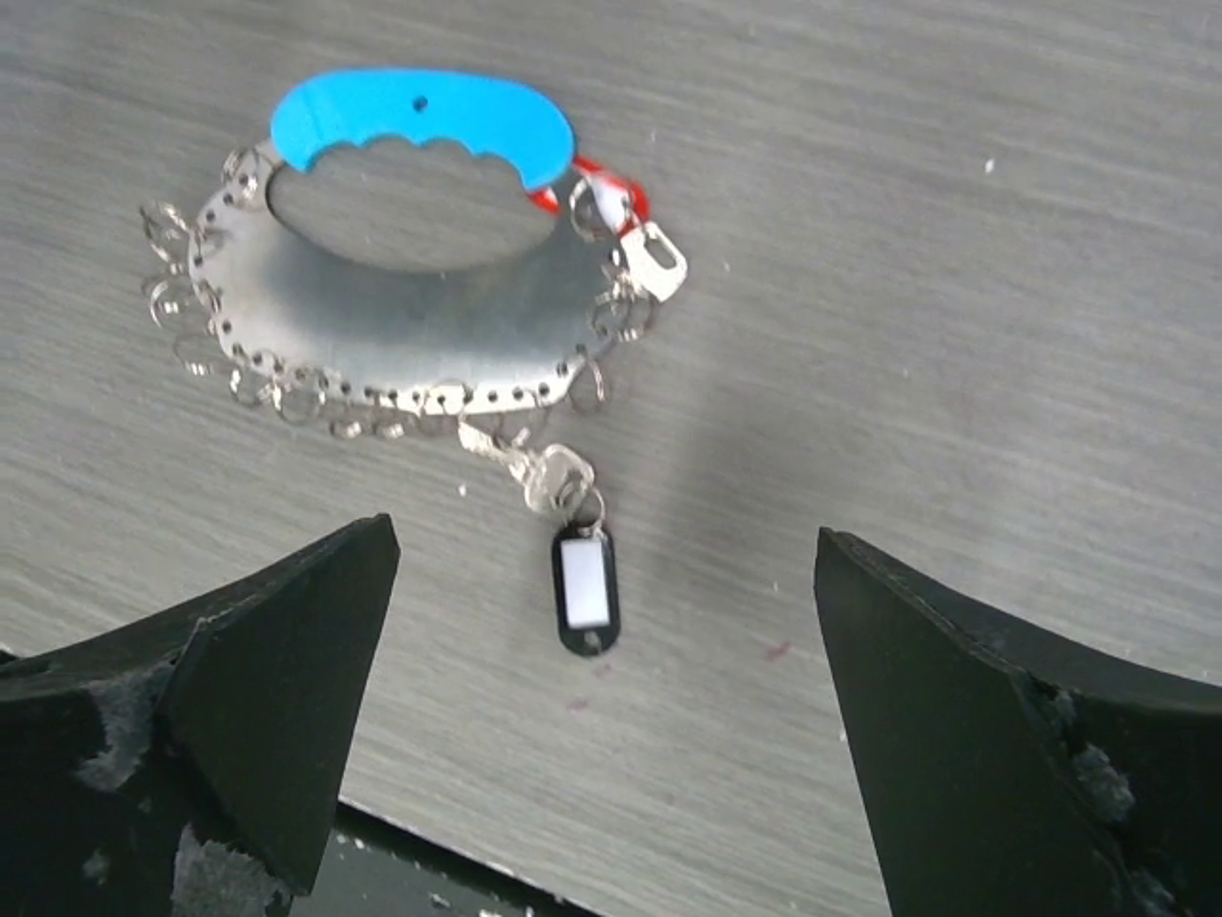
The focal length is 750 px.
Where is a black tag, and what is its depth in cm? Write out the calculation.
Location: (583, 553)
Edges: (580, 525), (591, 657)
Size in the image = √((591 - 580)² + (657 - 525)²) = 132 px
Physical size ≈ 4.7 cm
Depth = focal length × physical size / size in the image = 750 × 4.7 / 132 = 26.7 cm
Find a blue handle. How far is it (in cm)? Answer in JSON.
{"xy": [506, 119], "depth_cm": 26.3}
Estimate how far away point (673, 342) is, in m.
0.261
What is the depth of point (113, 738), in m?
0.068
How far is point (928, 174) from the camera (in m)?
0.248
